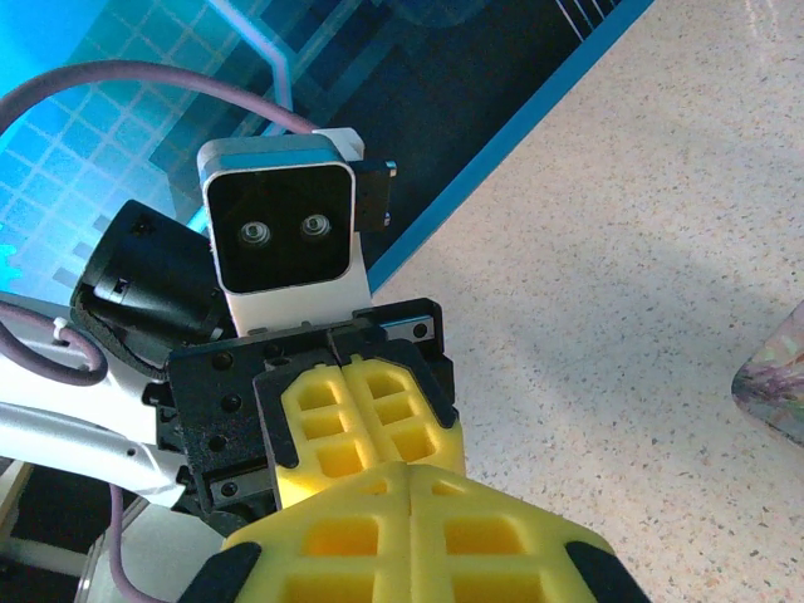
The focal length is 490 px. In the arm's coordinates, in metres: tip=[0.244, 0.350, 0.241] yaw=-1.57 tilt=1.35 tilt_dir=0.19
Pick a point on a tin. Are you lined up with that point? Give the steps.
Tin: pixel (774, 377)
Where the gripper would land, going straight down: below the picture
Gap right in the picture ~ 0.068 m
Gap up in the picture ~ 0.077 m
Picture right, in the arm's axes = (cos(yaw), sin(yaw)) = (cos(-1.57), sin(-1.57)) = (0.001, -1.000)
Picture up, in the arm's axes = (-sin(yaw), cos(yaw)) = (1.000, 0.001)
Move = gap right * picture right + gap up * picture up = 0.068 * (0.001, -1.000) + 0.077 * (1.000, 0.001) = (0.077, -0.068) m
New position = tip + move = (0.244, 0.350) + (0.077, -0.068) = (0.321, 0.282) m
Distance to move = sqrt(0.077**2 + (-0.068)**2) = 0.103 m
Lined up (within 0.02 m)? 0.103 >= 0.02, so no
